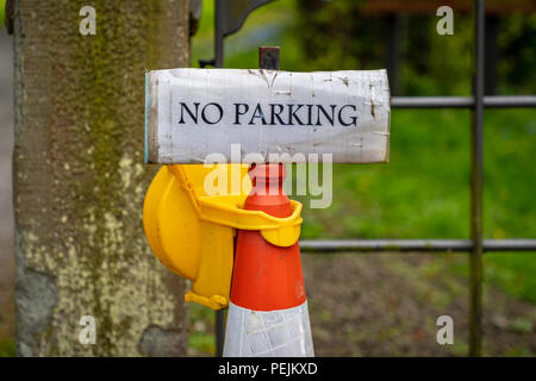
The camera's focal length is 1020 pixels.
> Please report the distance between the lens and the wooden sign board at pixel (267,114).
I'd say 173.3 cm.
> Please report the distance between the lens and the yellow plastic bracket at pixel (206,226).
I'd say 192.3 cm.
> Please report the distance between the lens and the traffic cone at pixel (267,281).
I'd say 182.4 cm.
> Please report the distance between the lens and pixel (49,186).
I'd say 234.5 cm.
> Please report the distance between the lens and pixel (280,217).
I'd say 182.5 cm.
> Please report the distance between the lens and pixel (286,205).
I'd say 183.3 cm.
